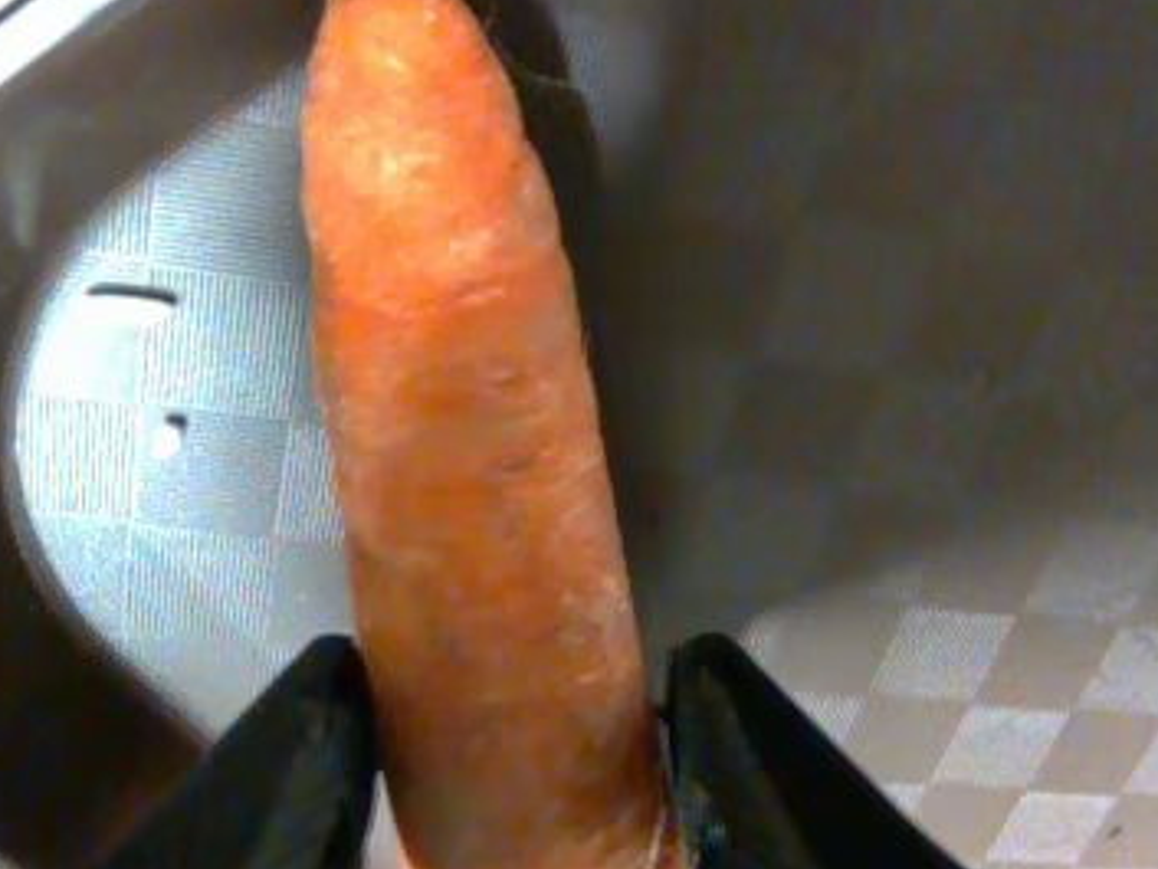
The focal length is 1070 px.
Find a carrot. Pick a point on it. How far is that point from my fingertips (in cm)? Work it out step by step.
Where the fingertips would meet: at (500, 690), depth ~ 9.5 cm
Carrot: at (496, 637), depth ~ 7.8 cm
Ahead = object depth - fingertip depth = 7.8 - 9.5 = -1.7 cm
Right of the fingertips ~ 0.0 cm
Down from the fingertips ~ -1.0 cm
Straight-line distance = sqrt(ahead**2 + right**2 + down**2) = sqrt((-1.7)**2 + 0.0**2 + (-1.0)**2) = 2.0 cm
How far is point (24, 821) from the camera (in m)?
0.099
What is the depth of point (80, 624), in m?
0.099
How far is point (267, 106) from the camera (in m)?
0.080
